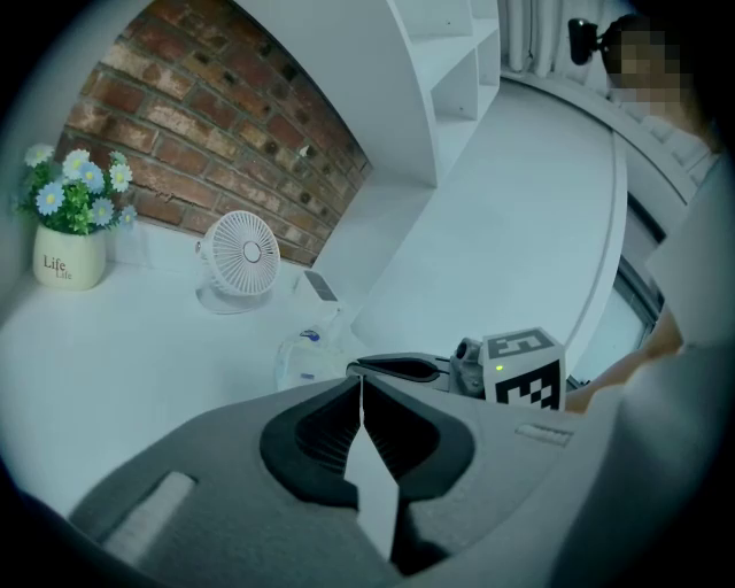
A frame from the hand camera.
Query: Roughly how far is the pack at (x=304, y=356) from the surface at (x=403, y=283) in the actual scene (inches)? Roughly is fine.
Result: 17 inches
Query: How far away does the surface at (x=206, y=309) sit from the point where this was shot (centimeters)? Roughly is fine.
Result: 25 centimeters
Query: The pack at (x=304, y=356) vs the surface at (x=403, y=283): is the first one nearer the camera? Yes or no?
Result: yes
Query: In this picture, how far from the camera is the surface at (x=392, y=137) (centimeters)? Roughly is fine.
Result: 34 centimeters
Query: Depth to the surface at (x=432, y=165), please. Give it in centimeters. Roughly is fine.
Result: 36 centimeters
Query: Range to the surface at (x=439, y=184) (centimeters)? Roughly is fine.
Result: 43 centimeters
